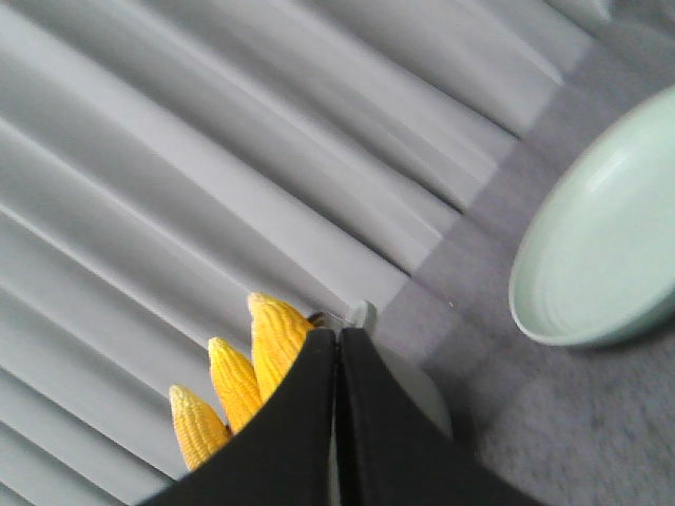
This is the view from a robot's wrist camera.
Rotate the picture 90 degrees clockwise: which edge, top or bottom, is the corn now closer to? top
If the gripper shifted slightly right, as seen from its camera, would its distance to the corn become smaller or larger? larger
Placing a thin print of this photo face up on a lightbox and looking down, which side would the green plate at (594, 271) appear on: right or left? right
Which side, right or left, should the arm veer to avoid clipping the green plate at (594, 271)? left
